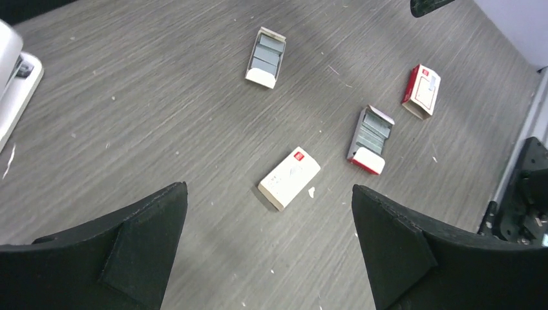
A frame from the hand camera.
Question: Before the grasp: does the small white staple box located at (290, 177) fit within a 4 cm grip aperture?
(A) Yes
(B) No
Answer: (A) Yes

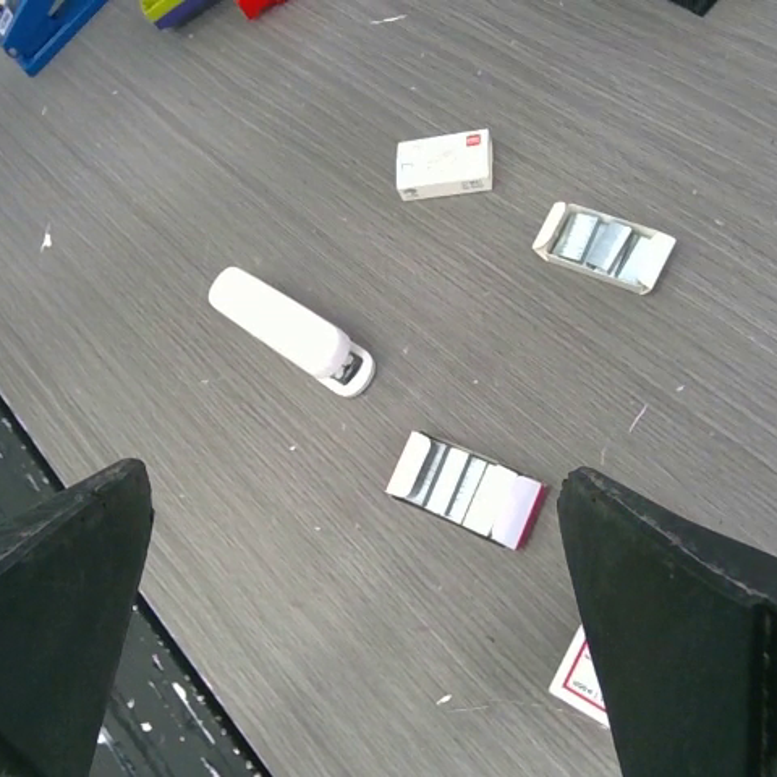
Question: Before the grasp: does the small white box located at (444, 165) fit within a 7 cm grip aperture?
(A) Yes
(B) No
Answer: (A) Yes

